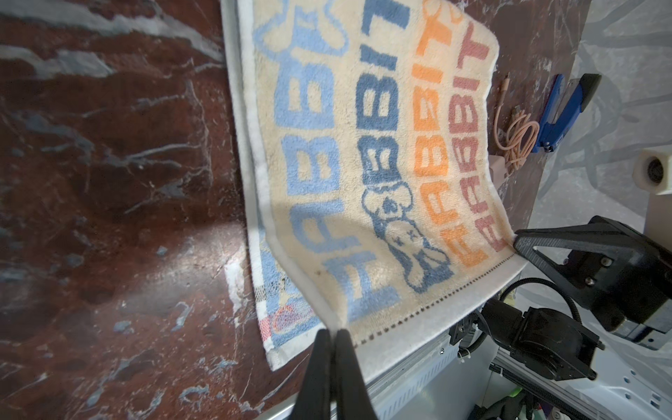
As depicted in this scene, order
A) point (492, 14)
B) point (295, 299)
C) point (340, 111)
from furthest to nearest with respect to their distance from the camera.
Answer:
point (492, 14)
point (295, 299)
point (340, 111)

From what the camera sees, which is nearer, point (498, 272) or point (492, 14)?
point (498, 272)

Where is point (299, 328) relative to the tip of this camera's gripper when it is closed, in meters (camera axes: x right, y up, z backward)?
(-0.027, -0.037, -0.091)

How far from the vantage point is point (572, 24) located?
17.77 inches

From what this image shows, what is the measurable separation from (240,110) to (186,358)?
0.446ft

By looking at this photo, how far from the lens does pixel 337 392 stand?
0.068m

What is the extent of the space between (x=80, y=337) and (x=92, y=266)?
0.032 meters

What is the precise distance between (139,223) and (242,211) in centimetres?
4.7

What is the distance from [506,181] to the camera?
16.47 inches

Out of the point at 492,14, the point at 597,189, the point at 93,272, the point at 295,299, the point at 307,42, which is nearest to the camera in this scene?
the point at 93,272

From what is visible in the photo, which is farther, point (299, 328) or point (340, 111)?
point (299, 328)

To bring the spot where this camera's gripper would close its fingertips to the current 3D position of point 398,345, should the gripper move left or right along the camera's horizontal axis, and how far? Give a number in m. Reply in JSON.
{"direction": "right", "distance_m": 0.033}

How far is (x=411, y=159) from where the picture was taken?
0.198 metres

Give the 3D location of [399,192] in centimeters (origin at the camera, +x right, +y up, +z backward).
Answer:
(5.2, 1.3, -18.9)

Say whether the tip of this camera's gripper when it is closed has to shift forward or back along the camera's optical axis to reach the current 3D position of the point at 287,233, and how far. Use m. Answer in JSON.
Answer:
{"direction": "forward", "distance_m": 0.040}

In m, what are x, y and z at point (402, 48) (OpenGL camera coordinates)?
(0.050, 0.110, -0.173)

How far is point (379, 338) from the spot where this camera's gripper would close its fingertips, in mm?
33

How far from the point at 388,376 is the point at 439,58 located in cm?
33.5

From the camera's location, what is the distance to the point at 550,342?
34.4 cm

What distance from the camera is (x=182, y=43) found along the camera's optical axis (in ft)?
0.345

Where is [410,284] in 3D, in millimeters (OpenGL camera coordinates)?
(47, -44, -147)

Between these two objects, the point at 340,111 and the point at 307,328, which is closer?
the point at 340,111

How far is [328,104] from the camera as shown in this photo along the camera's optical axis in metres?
0.148

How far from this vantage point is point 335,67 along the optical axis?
144 mm

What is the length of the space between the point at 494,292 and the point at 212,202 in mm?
211

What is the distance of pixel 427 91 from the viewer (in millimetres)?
200

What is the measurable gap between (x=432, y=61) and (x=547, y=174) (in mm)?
622
